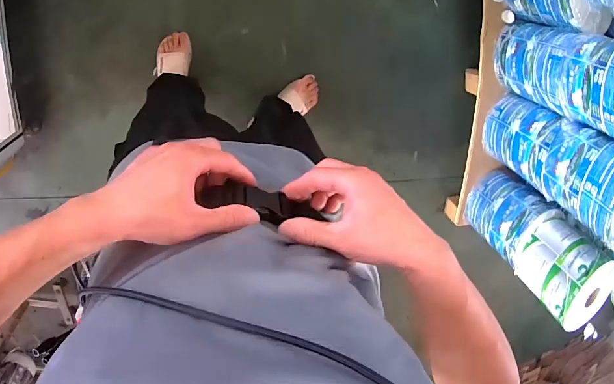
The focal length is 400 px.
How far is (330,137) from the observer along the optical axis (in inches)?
61.08

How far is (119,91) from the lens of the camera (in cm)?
128.5

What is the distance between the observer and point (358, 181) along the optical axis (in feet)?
1.151

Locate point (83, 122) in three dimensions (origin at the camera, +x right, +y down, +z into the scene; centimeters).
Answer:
(-80.8, -25.0, 128.3)

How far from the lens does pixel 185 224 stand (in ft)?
1.005

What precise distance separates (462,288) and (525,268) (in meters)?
1.189

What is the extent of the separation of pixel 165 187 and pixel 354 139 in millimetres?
1308

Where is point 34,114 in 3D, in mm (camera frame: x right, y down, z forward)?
(-1022, -290, 1240)

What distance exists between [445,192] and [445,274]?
1.505 m

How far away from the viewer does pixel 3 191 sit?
4.320ft

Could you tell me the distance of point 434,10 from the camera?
1.357m

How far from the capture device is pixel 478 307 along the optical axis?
34.9cm

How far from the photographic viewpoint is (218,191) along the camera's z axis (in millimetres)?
362

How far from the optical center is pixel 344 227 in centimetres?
35.0

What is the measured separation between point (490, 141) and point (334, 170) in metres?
1.351

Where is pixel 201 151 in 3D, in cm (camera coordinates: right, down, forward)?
(-8.9, -3.4, 32.9)

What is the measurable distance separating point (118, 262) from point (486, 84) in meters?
1.485
